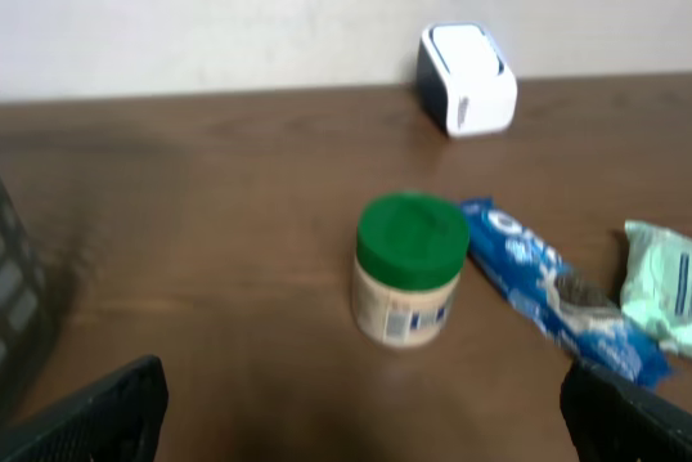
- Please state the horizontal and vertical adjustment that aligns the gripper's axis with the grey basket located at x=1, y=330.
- Left 185mm, down 67mm
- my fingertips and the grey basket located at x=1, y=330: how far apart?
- 220mm
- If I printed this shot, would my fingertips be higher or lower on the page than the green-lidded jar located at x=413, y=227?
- Lower
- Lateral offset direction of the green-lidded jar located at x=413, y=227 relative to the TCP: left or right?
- Right
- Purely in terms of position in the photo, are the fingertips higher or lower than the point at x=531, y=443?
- Higher
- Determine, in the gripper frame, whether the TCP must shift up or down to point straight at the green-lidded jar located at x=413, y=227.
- Down
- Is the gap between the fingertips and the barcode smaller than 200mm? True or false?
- True
